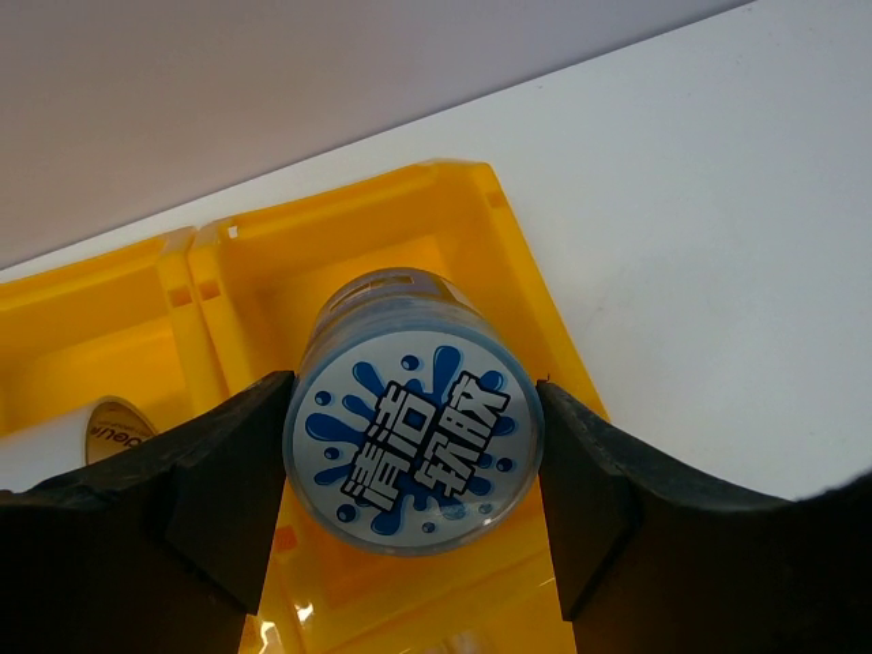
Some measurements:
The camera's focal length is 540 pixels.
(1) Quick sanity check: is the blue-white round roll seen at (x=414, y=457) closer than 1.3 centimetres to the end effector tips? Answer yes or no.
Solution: No.
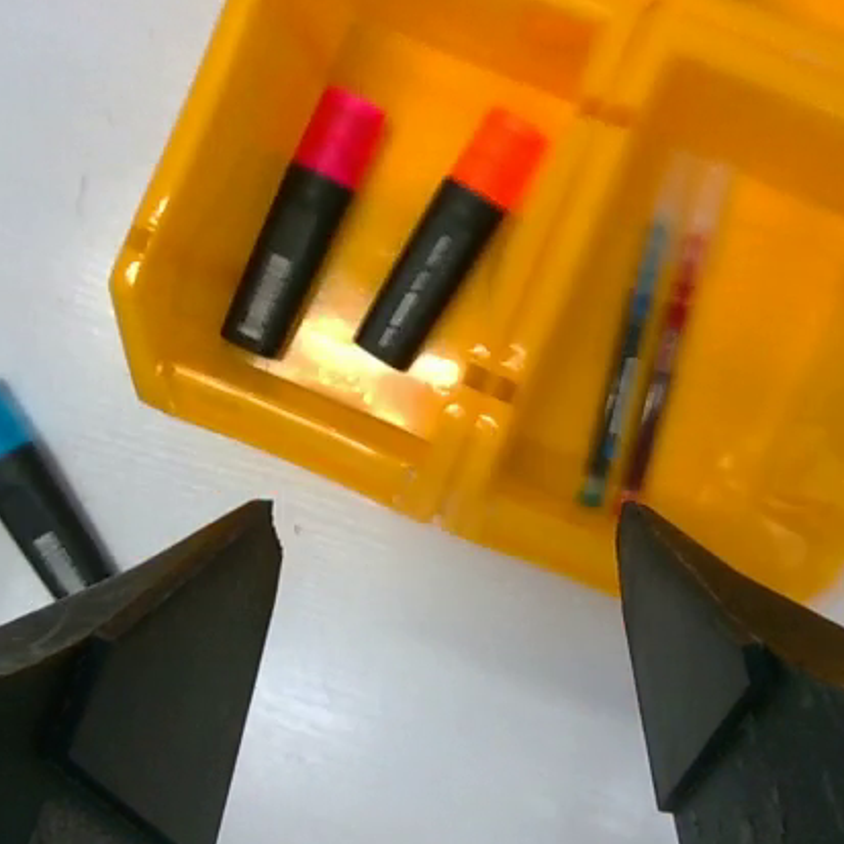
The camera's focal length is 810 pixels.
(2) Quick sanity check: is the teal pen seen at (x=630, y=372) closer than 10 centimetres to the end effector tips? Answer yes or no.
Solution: No.
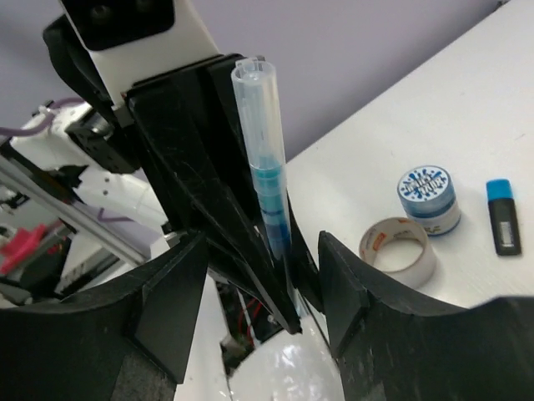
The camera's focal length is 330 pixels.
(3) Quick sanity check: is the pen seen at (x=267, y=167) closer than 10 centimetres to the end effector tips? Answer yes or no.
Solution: Yes.
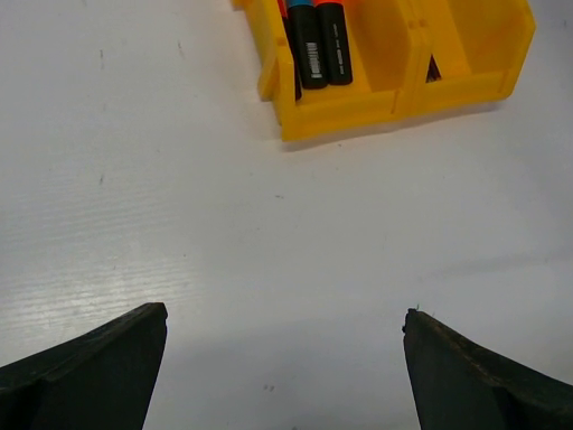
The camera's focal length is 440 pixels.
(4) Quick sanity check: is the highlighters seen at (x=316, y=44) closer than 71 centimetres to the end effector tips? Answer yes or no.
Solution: Yes.
